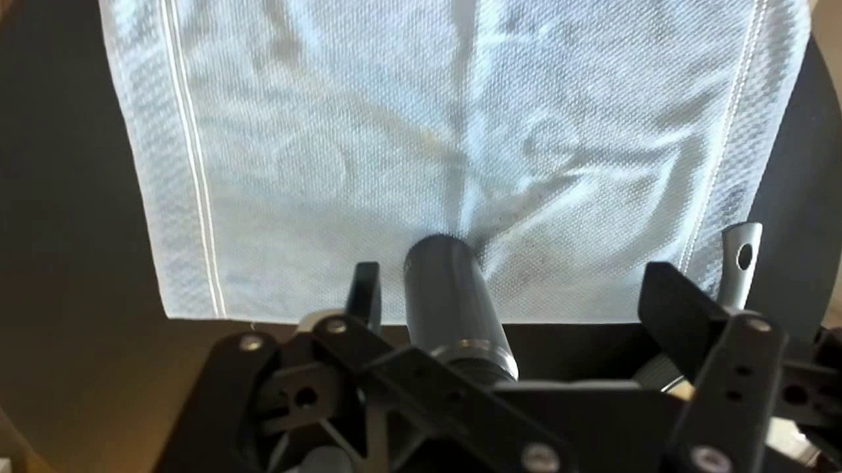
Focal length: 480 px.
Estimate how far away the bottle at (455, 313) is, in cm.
43.6
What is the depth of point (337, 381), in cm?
11.4
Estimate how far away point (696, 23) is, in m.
0.474
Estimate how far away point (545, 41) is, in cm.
46.4
